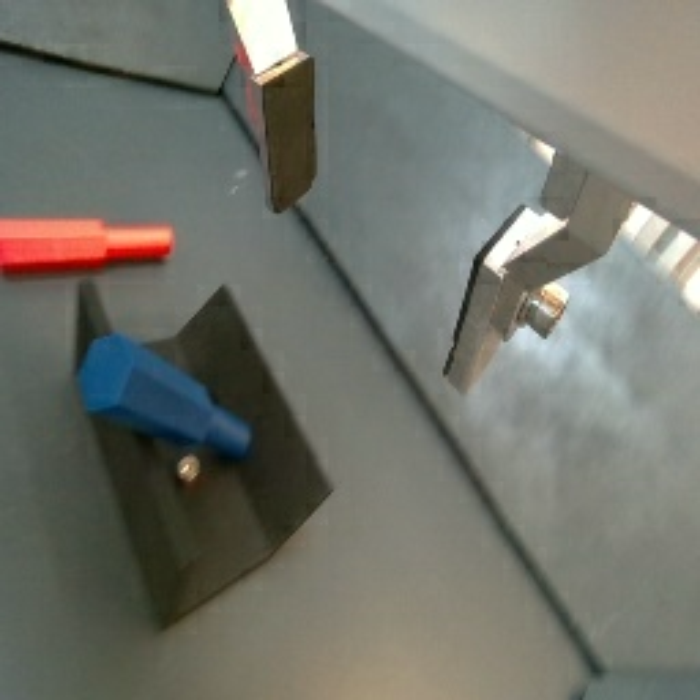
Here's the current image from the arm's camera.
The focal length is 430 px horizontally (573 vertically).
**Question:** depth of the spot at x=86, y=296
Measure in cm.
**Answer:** 20.1

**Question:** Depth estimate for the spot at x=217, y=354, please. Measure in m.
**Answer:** 0.257

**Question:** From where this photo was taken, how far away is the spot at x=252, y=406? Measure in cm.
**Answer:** 24.3

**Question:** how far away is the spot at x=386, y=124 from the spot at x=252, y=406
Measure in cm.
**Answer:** 29.4

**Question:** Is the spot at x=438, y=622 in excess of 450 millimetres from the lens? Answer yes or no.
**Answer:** No

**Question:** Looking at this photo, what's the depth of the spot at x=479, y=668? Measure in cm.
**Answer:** 24.7

